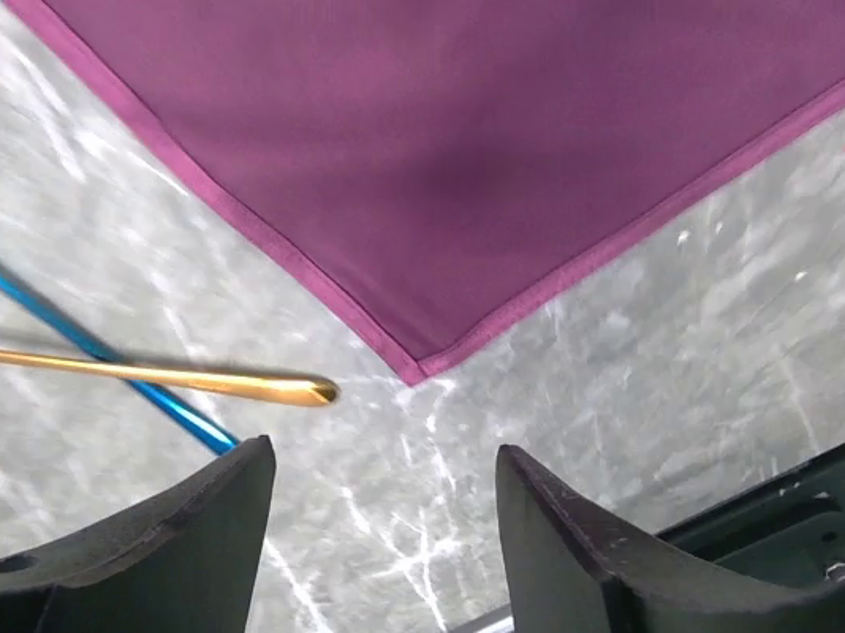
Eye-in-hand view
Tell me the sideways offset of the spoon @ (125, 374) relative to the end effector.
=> Left: 97 mm.
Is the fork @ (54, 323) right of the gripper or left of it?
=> Left.
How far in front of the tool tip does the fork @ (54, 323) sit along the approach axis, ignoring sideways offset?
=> Approx. 71 mm.
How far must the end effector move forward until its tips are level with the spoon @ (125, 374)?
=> Approx. 62 mm.
